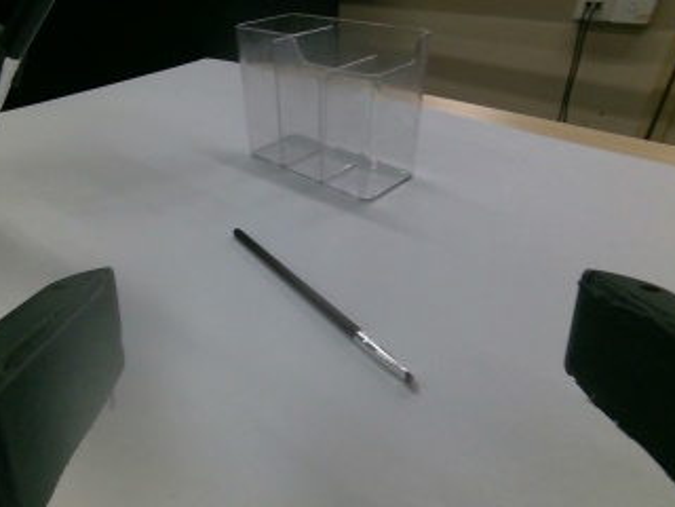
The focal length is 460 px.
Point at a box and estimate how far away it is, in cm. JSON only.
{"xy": [353, 77], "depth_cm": 27.0}
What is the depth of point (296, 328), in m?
0.220
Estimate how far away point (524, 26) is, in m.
1.288
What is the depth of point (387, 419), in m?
0.178
